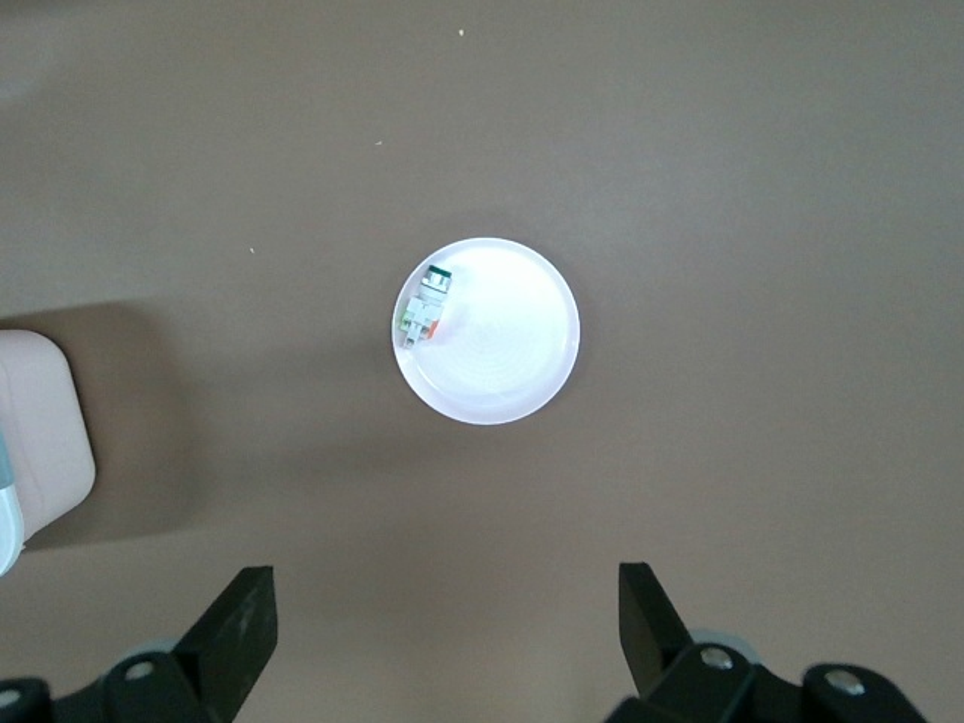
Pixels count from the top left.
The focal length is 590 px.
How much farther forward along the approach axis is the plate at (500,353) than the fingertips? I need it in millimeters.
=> ~430 mm
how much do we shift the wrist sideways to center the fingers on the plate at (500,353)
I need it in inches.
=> 1.2 in to the right
